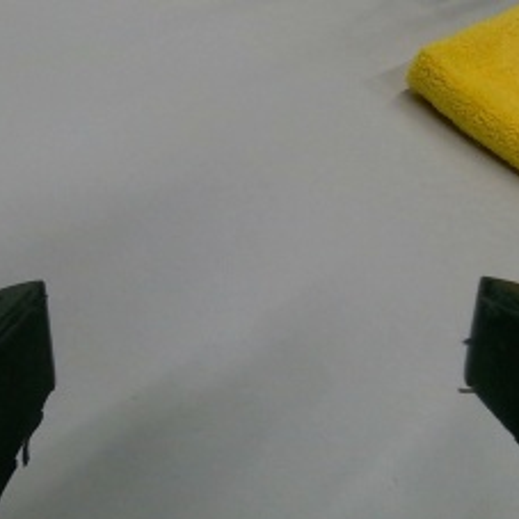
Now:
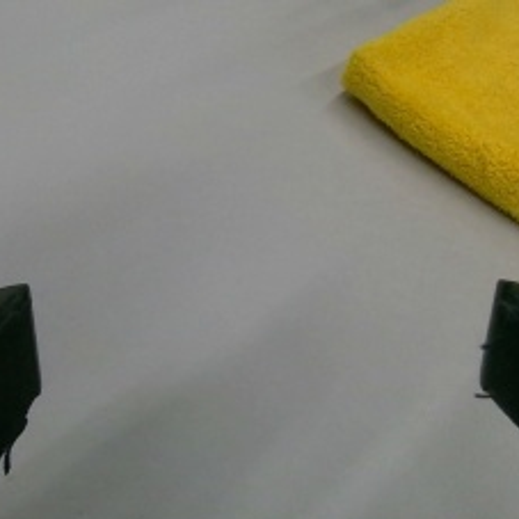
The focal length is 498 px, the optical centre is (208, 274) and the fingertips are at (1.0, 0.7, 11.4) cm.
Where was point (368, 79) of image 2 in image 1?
[435, 74]
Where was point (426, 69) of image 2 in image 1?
[486, 70]
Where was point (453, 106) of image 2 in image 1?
[513, 102]
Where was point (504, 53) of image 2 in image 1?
out of view
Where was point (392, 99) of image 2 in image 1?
[456, 93]
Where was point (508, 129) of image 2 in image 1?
out of view
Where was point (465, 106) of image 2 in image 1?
out of view
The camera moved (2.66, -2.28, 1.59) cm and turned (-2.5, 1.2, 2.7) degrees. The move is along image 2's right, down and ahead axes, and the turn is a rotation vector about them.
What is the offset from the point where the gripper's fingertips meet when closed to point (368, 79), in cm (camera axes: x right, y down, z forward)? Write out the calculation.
Same point in image 1: (435, 74)
Lens distortion: small
Without the rotation = (435, 74) rotated by (2.5, -1.2, -2.7) degrees = (416, 40)
Disparity in x = 416 - 368 = 48 px
Pixels from centre = 416 - 208 = 208 px
Depth = (focal length · move right - pixels from centre · move ahead) / disparity = (498 · 2.66 - 208 · 1.59) / 48 = (1324.68 - 330.72) / 48 = 993.96 / 48 = 20.7 cm
Right of the camera = (x - centre x) · depth / focal length = (368 - 208) · 20.7 / 498 = 6.7 cm
Down from the camera = (y - centre y) · depth / focal length = (79 - 274) · 20.7 / 498 = -8.1 cm
From the fingertips = (right, down, depth) - fingertips = (6.7, -8.1, 20.7) - (1.0, 0.7, 11.4) = (5.7, -8.8, 9.3) cm
Would closing now pinch that exact spot? no
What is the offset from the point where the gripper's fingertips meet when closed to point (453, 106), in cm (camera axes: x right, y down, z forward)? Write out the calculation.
Same point in image 1: (513, 102)
Lens distortion: small
Without the rotation = (513, 102) rotated by (2.5, -1.2, -2.7) degrees = (495, 66)
Disparity in x = 495 - 453 = 42 px
Pixels from centre = 495 - 208 = 287 px
Depth = (focal length · move right - pixels from centre · move ahead) / disparity = (498 · 2.66 - 287 · 1.59) / 42 = (1324.68 - 456.33) / 42 = 868.35 / 42 = 20.7 cm
Right of the camera = (x - centre x) · depth / focal length = (453 - 208) · 20.7 / 498 = 10.2 cm
Down from the camera = (y - centre y) · depth / focal length = (106 - 274) · 20.7 / 498 = -7.0 cm
From the fingertips = (right, down, depth) - fingertips = (10.2, -7.0, 20.7) - (1.0, 0.7, 11.4) = (9.2, -7.7, 9.3) cm
Would closing now pinch that exact spot? no
